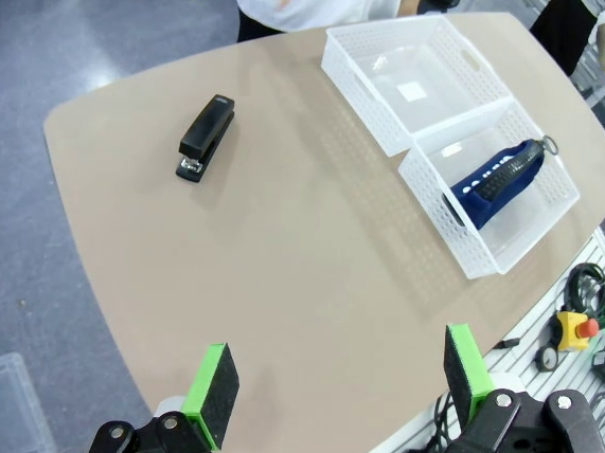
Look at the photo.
The z-distance from the camera to the stapler near (205, 139) is 42.8cm.
In the real scene, the stapler near (205, 139) and the surface at (246, 393) are separated by 29.1cm, point to point.
From the viewpoint of this photo, the surface at (140, 58) is 162.1cm away.
Of the surface at (555, 186) and the surface at (336, 205), nearest the camera position is the surface at (336, 205).
The camera is separated from the surface at (129, 415) by 108.1cm.
Comparing how far the surface at (144, 437) and the surface at (246, 393) are from the camera, the farther is the surface at (246, 393).
